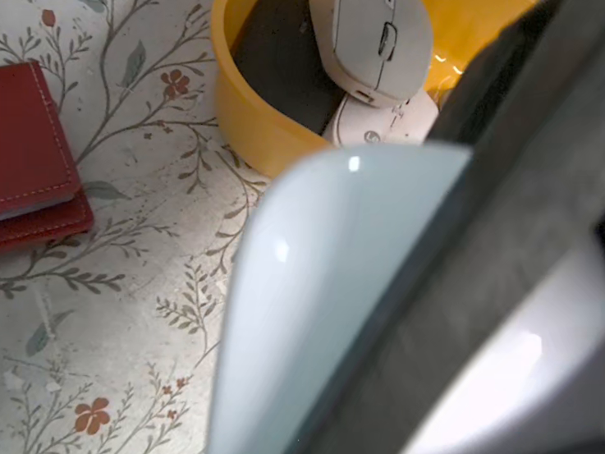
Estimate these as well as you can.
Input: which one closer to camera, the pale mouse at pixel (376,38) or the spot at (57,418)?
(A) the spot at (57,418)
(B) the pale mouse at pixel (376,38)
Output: A
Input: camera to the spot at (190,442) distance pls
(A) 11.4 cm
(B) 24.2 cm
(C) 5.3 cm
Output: B
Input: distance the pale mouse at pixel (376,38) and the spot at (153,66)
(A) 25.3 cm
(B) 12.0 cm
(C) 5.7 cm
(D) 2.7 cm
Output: B
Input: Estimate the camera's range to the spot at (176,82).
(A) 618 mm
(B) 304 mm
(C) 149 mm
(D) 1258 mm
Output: B
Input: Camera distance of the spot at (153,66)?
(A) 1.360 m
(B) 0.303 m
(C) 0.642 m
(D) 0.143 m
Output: B
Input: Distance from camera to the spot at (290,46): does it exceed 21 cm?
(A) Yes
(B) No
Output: A
